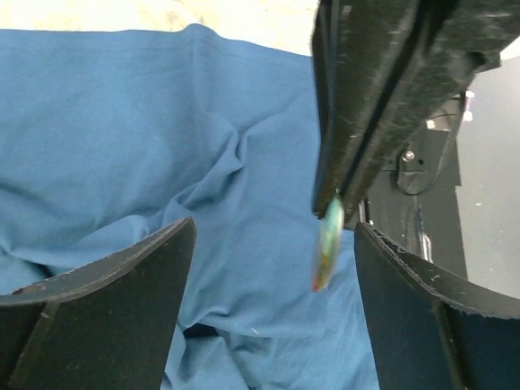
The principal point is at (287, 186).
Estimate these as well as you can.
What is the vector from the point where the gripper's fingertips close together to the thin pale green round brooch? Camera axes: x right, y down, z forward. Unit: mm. 23, -5, -20
